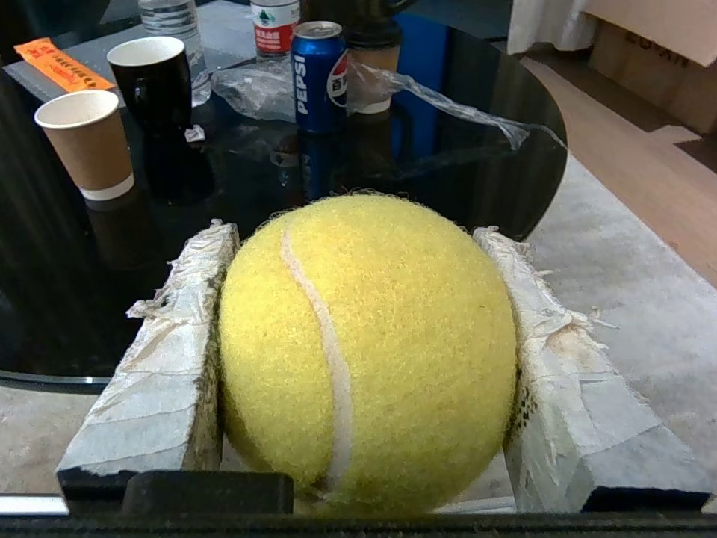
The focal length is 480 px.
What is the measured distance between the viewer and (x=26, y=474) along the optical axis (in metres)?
0.699

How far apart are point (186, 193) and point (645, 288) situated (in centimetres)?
93.4

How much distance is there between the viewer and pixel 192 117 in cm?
63.0

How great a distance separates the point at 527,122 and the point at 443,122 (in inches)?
4.16

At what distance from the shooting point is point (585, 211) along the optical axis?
1210mm

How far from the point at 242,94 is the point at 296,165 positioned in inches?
5.68

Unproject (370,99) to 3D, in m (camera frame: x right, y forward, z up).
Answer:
(0.012, 0.616, 0.215)

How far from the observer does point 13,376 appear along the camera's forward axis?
336mm

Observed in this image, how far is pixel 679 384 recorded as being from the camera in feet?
2.829

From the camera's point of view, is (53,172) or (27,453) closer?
(53,172)

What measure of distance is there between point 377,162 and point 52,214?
362mm

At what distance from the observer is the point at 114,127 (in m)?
0.465

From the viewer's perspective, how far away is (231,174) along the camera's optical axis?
0.538 m

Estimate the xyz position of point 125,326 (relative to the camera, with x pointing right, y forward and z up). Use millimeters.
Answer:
(-191, 374, -47)

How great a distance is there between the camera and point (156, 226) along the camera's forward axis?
46.9 cm

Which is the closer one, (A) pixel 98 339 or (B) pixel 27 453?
(A) pixel 98 339

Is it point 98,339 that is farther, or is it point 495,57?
point 495,57
